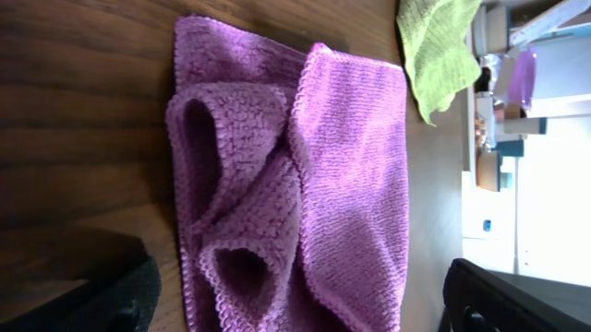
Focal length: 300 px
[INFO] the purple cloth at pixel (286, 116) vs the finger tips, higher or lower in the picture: higher
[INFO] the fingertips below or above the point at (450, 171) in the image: below
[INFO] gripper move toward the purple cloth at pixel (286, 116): 0.1 in to the left; 1.5 in up; 1.7 in forward
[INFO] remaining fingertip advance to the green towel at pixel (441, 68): 13.4 in
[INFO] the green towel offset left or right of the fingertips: 7.5 in to the right
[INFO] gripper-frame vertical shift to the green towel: 0.6 in up
